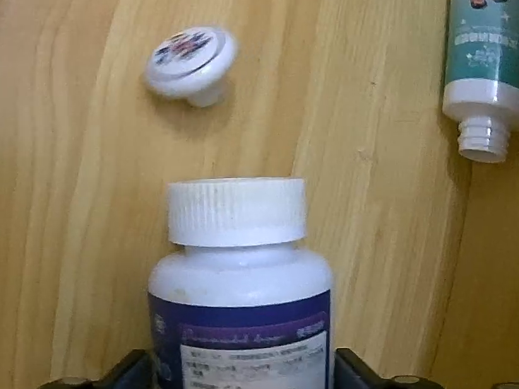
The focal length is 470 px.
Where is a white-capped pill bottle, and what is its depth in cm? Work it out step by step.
Position in the image: (239, 306)
Edges: (152, 333), (329, 333)
Size in the image = 329 − 152 = 177 px
True size ≈ 4.4 cm
Distance from the camera = focal length × true size / size in the image = 470 × 4.4 / 177 = 11.7 cm
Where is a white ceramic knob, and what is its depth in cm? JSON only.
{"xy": [190, 66], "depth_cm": 13.3}
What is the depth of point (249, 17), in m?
0.161
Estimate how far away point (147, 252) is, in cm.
15.6
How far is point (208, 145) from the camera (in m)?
0.161
